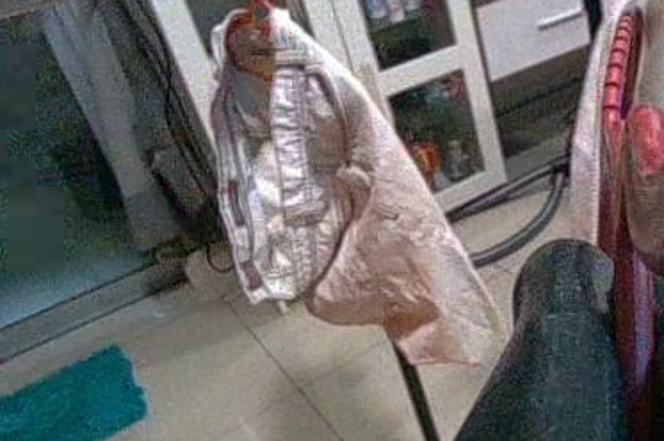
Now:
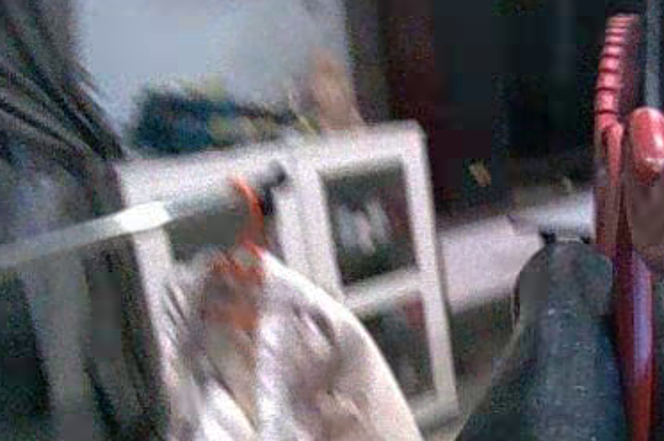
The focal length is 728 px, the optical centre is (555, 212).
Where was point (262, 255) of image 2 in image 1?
[271, 9]
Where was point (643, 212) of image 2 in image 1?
on the gripper
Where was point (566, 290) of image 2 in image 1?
on the gripper
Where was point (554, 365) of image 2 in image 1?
on the gripper
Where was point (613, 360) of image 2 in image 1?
on the gripper
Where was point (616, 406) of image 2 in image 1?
on the gripper
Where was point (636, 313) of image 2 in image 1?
on the gripper
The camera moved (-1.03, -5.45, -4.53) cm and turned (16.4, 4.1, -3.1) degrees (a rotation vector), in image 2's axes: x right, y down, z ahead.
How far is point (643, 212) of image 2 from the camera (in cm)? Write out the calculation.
In image 1: it moves with the camera, so can't triangulate
Estimated depth ≈ 6.5 cm
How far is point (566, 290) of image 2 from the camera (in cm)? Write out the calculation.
In image 1: it moves with the camera, so can't triangulate
Estimated depth ≈ 7.8 cm
